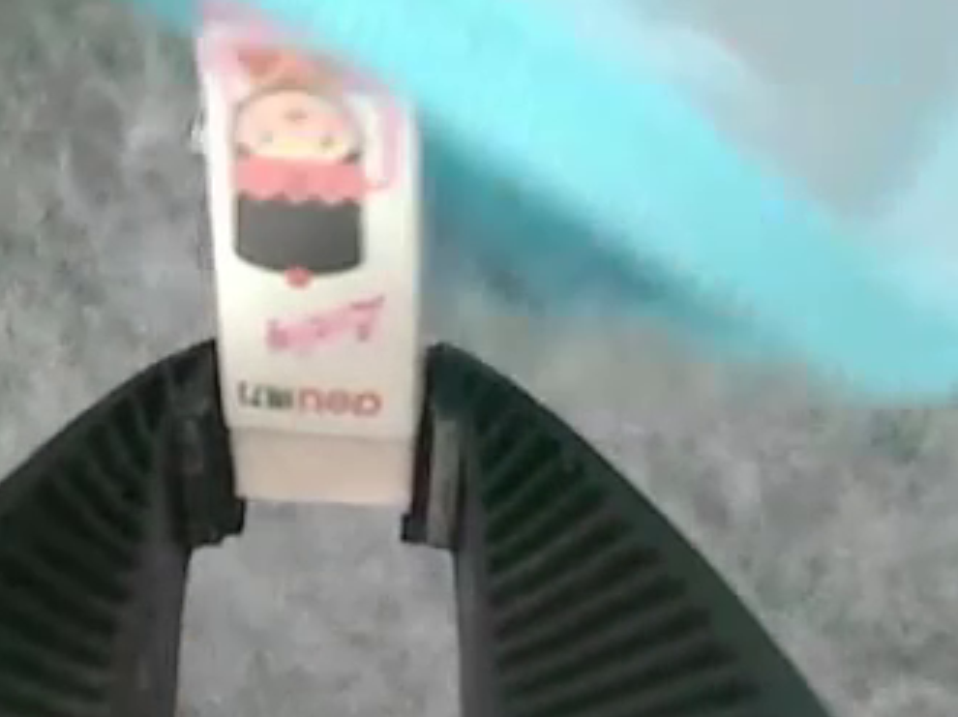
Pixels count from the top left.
(1) How far from the camera would you say the white tag @ (x=309, y=149) is? A rough figure will do.
Solution: 0.10m
(2) I'm wondering whether the white tag @ (x=309, y=149) is less wide than 0.04m. (yes/no)
Solution: yes
